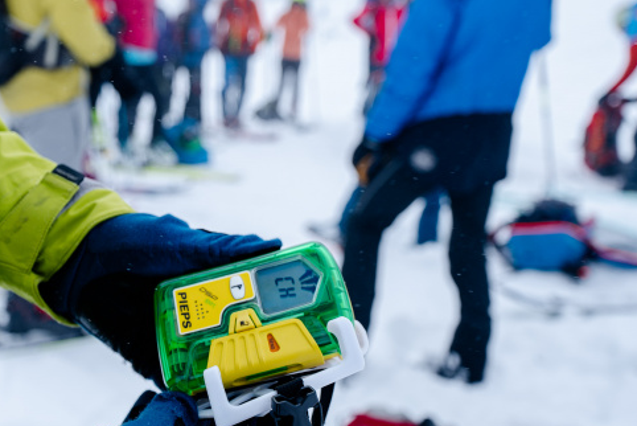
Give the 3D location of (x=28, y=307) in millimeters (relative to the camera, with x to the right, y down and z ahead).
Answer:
(-1335, 431, 2659)

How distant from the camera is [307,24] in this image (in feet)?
32.1

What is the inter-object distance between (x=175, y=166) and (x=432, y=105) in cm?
427

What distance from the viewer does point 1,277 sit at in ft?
3.16

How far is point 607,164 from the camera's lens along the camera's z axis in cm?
710

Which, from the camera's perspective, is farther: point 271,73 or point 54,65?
point 271,73

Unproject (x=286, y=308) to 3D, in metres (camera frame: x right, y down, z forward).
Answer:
(-0.05, 0.15, 0.95)

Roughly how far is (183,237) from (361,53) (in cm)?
2100

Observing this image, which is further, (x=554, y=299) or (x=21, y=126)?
(x=554, y=299)

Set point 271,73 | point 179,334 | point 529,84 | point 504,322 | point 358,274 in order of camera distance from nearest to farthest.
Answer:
point 179,334 → point 358,274 → point 504,322 → point 529,84 → point 271,73

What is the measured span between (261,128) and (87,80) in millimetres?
6732

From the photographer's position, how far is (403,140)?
2519 mm

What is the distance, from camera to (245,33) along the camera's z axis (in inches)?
348

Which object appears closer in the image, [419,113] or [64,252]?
[64,252]

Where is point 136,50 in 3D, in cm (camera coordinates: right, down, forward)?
(-179, -159, 561)

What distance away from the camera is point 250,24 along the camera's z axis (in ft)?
29.2

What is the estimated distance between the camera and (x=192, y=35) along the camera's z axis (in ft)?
27.1

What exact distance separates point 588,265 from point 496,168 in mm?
2135

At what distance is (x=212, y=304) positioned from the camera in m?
0.95

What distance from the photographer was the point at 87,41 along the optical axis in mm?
2592

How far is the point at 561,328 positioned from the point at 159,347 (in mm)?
2758

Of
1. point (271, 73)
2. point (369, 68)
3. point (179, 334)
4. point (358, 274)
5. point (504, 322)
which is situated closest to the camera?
point (179, 334)

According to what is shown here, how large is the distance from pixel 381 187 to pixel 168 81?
530cm
